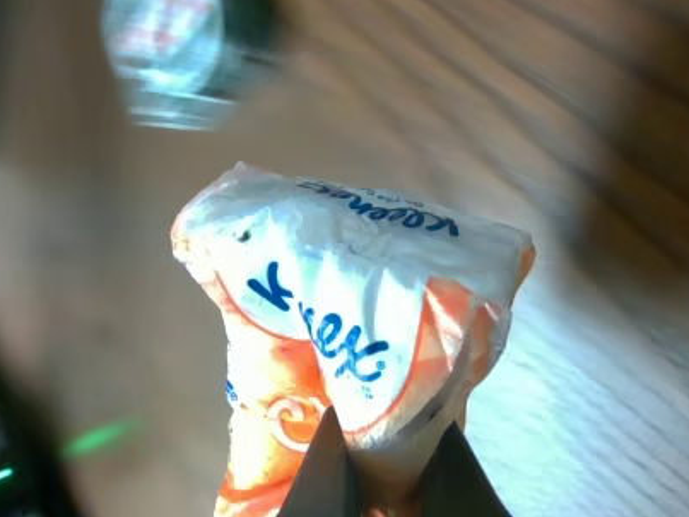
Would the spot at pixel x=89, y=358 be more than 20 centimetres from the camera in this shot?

Yes.

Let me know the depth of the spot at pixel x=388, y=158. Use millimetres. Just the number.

184

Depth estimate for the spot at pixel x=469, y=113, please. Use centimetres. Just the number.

16.1

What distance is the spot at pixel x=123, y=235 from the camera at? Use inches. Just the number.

12.8

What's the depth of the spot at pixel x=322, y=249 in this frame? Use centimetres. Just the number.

8.5

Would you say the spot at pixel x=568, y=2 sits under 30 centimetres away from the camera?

Yes.

